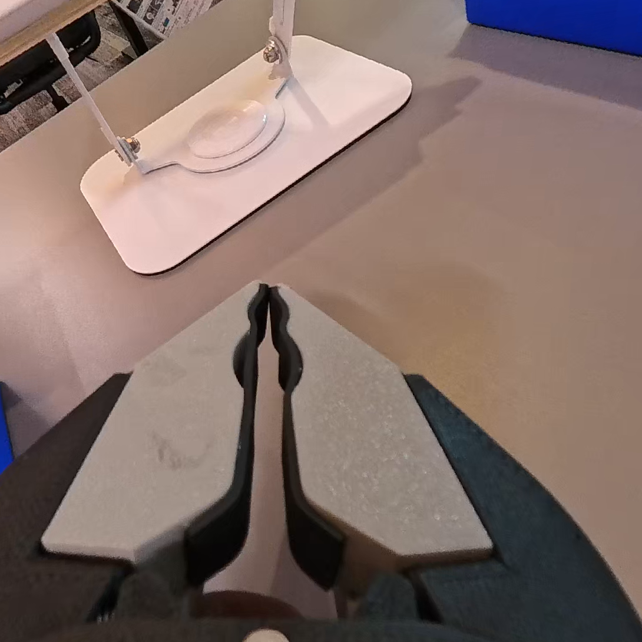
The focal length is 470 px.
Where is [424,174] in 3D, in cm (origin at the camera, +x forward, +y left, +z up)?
(27.9, -5.7, 8.3)

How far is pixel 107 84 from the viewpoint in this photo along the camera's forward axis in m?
0.463

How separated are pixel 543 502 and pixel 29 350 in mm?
294

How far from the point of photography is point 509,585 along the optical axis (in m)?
0.063

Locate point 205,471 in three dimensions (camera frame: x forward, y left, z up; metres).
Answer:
(0.073, 0.019, -0.024)

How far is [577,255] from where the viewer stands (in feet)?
0.741

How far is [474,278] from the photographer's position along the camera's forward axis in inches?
9.10

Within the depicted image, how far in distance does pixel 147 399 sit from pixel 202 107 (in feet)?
1.162

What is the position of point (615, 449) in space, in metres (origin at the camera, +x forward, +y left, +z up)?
(0.177, -0.101, -0.045)

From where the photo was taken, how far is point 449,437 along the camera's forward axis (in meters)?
0.084

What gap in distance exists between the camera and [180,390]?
0.290 feet

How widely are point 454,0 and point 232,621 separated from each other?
17.32 inches

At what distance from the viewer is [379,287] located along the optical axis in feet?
0.792

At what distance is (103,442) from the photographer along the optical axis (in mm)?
76

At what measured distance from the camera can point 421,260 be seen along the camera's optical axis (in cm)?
24.4
